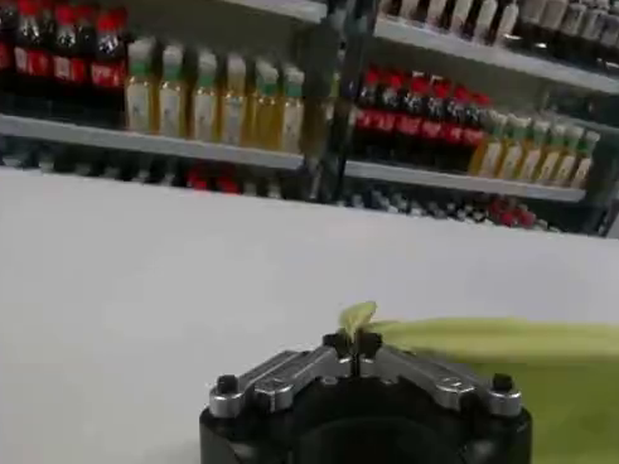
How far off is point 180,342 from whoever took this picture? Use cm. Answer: 30.9 cm.
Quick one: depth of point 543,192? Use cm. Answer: 129.6 cm.
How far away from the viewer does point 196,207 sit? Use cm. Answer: 53.0 cm.
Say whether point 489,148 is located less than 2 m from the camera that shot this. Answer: Yes.
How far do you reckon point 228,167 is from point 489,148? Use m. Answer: 0.778 m.
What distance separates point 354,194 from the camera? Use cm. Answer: 134.5 cm.
